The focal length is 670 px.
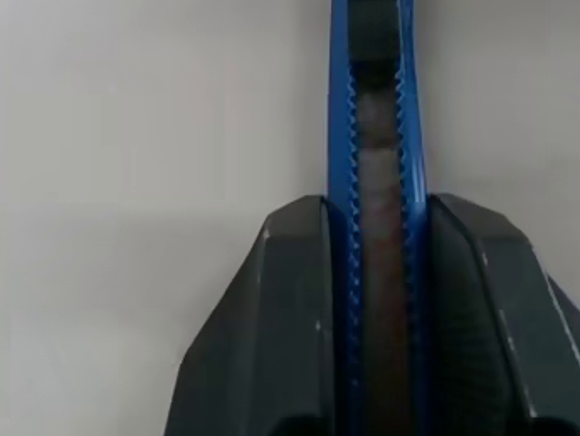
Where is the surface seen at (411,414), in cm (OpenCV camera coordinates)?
(1.4, 2.3, 7.9)

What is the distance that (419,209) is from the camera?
92mm

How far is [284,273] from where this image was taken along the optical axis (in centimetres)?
7.2

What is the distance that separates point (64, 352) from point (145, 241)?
0.071ft

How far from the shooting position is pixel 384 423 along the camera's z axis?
7.9 cm

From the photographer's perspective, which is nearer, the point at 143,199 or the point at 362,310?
the point at 362,310

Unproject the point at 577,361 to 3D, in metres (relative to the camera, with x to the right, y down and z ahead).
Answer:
(0.027, 0.014, 0.062)

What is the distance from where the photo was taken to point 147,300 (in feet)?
0.359

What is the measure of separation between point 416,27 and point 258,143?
0.130ft

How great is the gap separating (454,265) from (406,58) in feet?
0.146

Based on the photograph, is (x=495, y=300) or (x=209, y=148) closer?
(x=495, y=300)

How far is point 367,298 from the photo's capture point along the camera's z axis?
0.087m

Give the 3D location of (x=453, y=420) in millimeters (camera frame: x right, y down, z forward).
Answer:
(18, 23, 75)

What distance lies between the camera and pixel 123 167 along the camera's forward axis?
126 millimetres

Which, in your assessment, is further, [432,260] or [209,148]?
[209,148]

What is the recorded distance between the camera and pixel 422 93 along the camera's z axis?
119 mm

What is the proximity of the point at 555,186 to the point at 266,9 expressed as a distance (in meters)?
0.072

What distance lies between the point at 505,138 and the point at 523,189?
0.035 feet

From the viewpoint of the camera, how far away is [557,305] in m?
0.066

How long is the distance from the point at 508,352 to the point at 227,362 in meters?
0.027

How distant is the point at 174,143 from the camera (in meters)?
0.126
